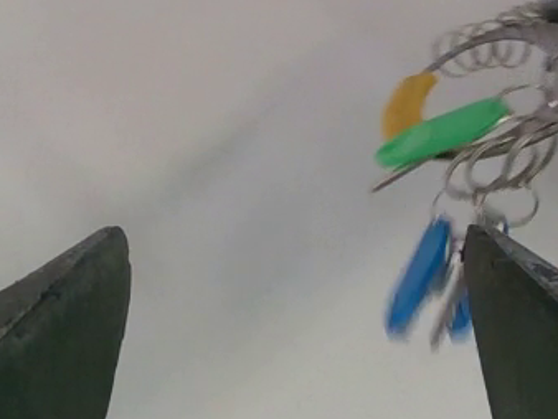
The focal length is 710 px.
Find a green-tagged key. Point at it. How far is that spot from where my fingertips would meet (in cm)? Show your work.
Where the fingertips would meet: at (295, 243), depth ≈ 14.9 cm
Green-tagged key: at (448, 131), depth ≈ 22.1 cm
Forward = object depth - fingertip depth = 22.1 - 14.9 = 7.2 cm
Right of the fingertips ≈ 4.6 cm
Down from the fingertips ≈ -2.6 cm
Total distance = sqrt(forward^2 + right^2 + down^2) = sqrt(7.2^2 + 4.6^2 + (-2.6)^2) = 8.9 cm
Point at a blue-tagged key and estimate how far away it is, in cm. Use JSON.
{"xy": [430, 263], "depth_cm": 25.1}
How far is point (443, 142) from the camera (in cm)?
22.0
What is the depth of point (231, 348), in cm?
34.6
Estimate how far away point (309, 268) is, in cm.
39.4
